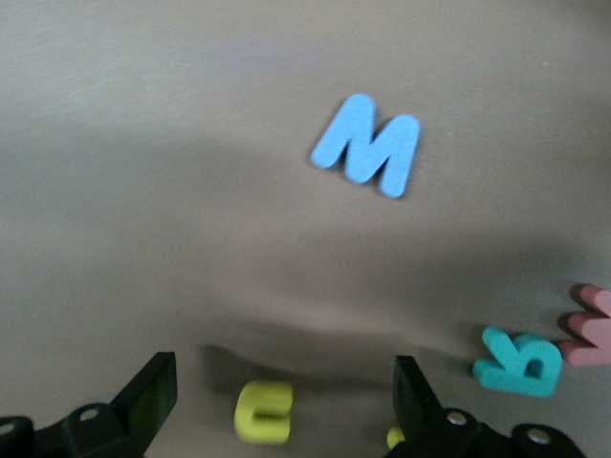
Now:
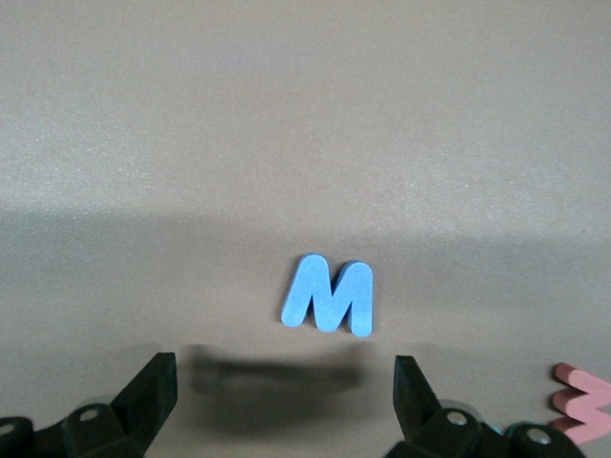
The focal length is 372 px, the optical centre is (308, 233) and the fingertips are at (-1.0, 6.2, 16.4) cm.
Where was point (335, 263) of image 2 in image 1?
[383, 115]
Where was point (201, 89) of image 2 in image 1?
out of view
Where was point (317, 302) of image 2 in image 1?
[353, 147]
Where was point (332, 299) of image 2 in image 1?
[369, 148]
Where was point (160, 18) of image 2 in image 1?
out of view
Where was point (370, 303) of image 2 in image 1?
[408, 162]
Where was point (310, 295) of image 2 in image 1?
[347, 139]
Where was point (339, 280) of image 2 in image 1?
[382, 130]
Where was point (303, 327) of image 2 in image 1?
[332, 170]
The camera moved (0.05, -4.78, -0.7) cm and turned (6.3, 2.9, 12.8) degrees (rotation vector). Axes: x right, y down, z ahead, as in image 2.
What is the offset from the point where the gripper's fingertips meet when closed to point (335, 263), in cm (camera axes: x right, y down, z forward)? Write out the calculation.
Same point in image 1: (383, 115)
Lens distortion: small
Without the rotation = (383, 115) rotated by (-6.3, -2.9, -12.8) degrees = (339, 148)
Disparity in y = 148 - 263 = -115 px
Pixels from centre = 148 - 233 = -85 px
Depth = (focal length * move down - pixels from centre * move ahead) / disparity = (372 * (-4.78) - (-85) * (-0.7)) / (-115) = (-1778.16 - 59.5) / (-115) = -1837.66 / (-115) = 16.0 cm
Right of the camera = (x - centre x) * depth / focal length = (335 - 308) * 16.0 / 372 = 1.2 cm
Down from the camera = (y - centre y) * depth / focal length = (263 - 233) * 16.0 / 372 = 1.3 cm
Offset = (right, down, depth) - fingertips = (1.2, 1.3, 16.0) - (-1.0, 6.2, 16.4) = (2.2, -4.9, -0.4) cm
Is that point where the fingertips would close? no
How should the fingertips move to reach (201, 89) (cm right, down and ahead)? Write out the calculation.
Same point in image 1: out of view, so can't triangulate
Estimated depth: about 15.2 cm
Right of the camera = (x - centre x) * depth / focal length = (201 - 308) * 15.2 / 372 = -4.4 cm
Down from the camera = (y - centre y) * depth / focal length = (89 - 233) * 15.2 / 372 = -5.9 cm
Offset = (right, down, depth) - fingertips = (-4.4, -5.9, 15.2) - (-1.0, 6.2, 16.4) = (-3.4, -12.1, -1.2) cm
Is that point where the fingertips would close? no
